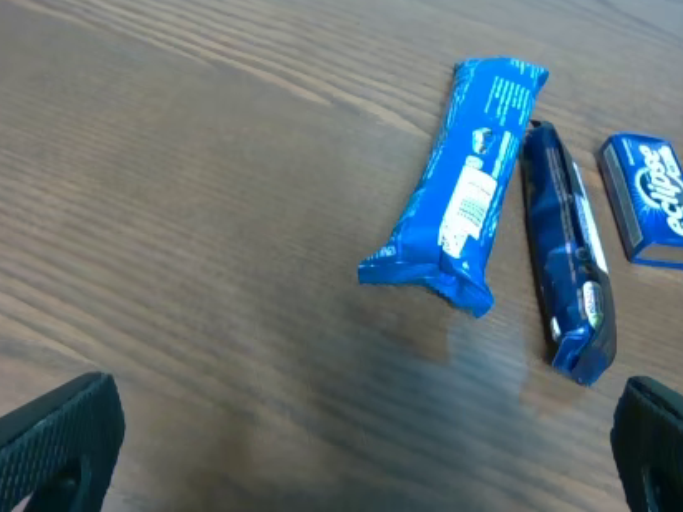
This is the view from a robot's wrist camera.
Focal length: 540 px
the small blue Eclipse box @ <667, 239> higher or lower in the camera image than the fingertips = higher
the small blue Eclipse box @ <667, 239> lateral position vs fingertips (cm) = right: 15.1
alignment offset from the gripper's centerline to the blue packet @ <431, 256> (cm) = right: 2.8, down: 3.9
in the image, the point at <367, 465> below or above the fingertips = below
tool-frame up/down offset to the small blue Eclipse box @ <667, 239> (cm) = down: 5.6
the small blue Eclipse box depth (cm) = 26.5
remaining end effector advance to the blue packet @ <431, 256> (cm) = 11.7
